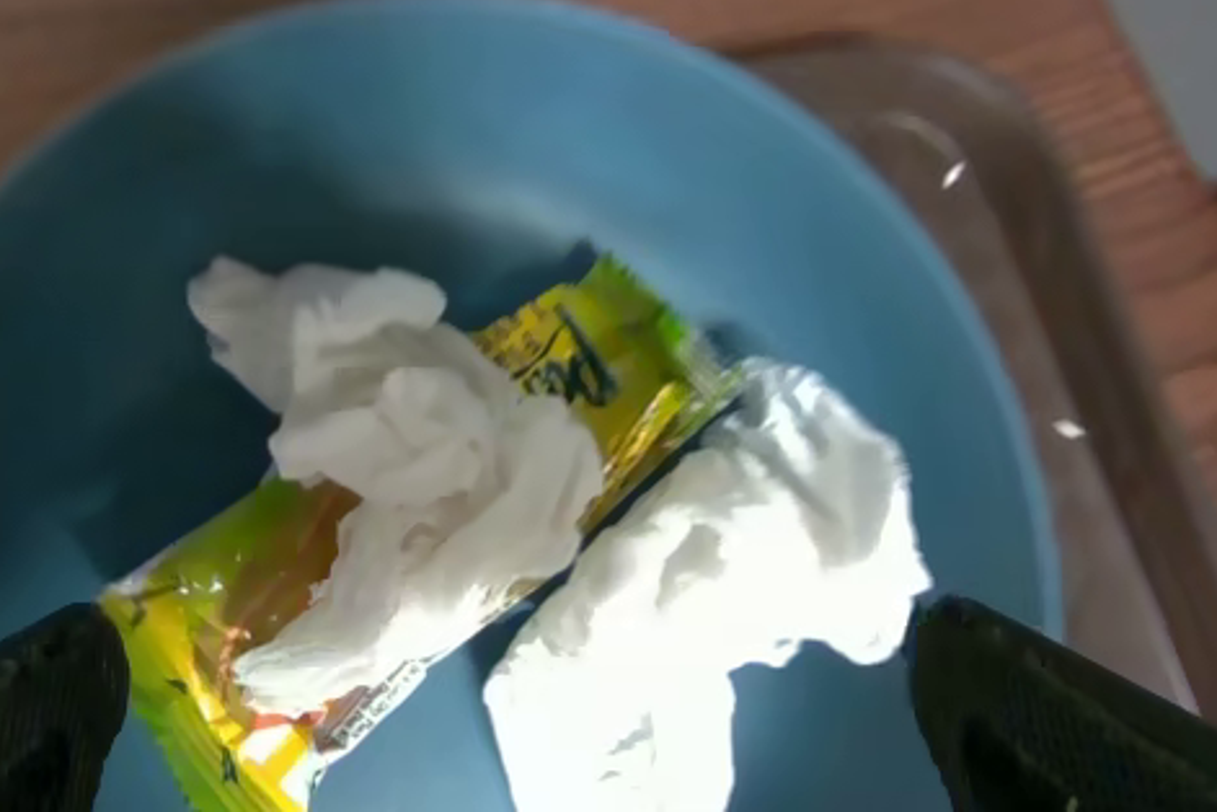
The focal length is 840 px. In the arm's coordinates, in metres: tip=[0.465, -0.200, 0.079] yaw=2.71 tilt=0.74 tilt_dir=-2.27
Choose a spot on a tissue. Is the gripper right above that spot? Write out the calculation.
Tissue: at (401, 440)
Where the gripper would land: (436, 619)
Gap right in the image ≈ -0.008 m
Gap up in the image ≈ 0.028 m
Image right, in the arm's axes = (cos(yaw), sin(yaw)) = (cos(2.71), sin(2.71)) = (-0.908, 0.418)
Image up, in the arm's axes = (-sin(yaw), cos(yaw)) = (-0.418, -0.908)
Move = gap right * image right + gap up * image up = -0.008 * (-0.908, 0.418) + 0.028 * (-0.418, -0.908) = (-0.004, -0.029) m
New position = tip + move = (0.465, -0.200) + (-0.004, -0.029) = (0.461, -0.229) m
Length of the move = sqrt((-0.004)^2 + (-0.029)^2) = 0.029 m
Lined up (within 0.02 m)? 0.029 >= 0.02, so no
